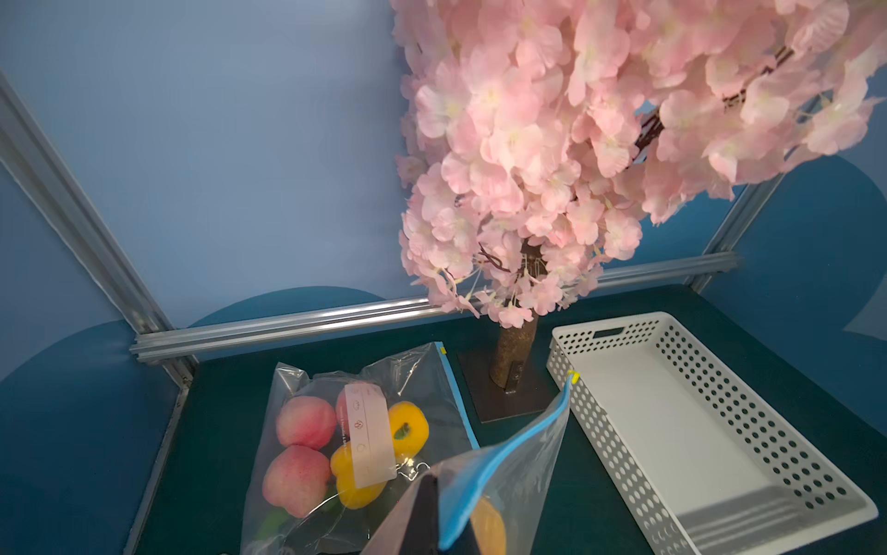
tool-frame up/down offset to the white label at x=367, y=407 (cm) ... down: 21.1
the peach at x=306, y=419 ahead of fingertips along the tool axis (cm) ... 23.0
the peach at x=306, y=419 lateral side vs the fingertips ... left
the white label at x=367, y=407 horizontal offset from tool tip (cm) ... left: 9.0
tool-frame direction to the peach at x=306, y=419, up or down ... down
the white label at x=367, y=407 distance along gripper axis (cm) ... 24.0
